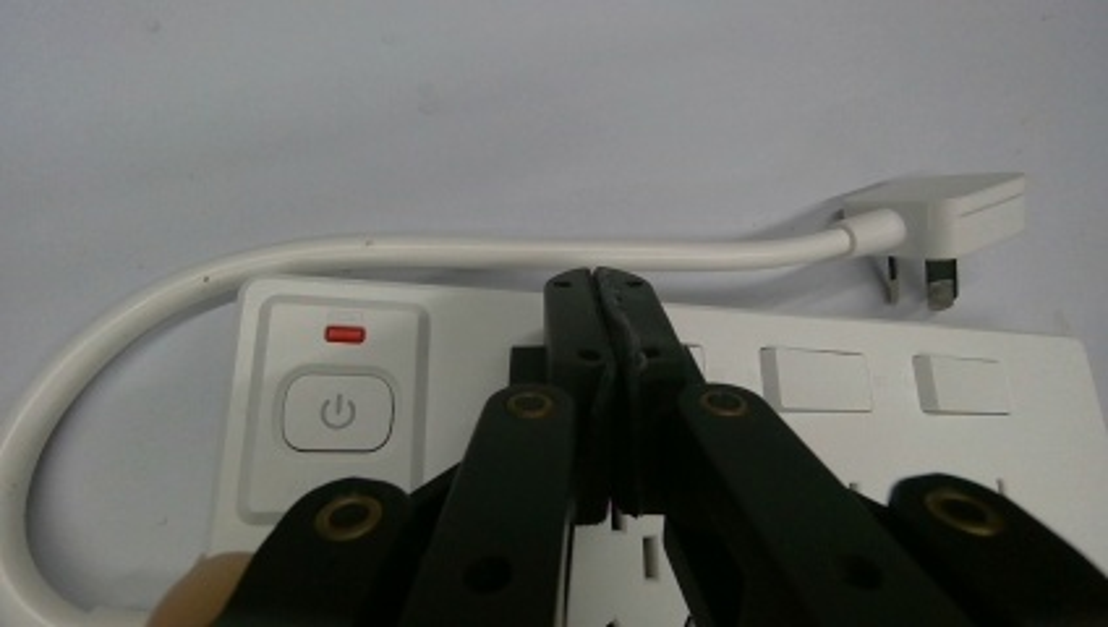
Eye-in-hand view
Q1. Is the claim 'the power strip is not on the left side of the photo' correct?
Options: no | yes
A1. no

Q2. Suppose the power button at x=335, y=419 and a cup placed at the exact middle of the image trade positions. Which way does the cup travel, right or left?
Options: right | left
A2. left

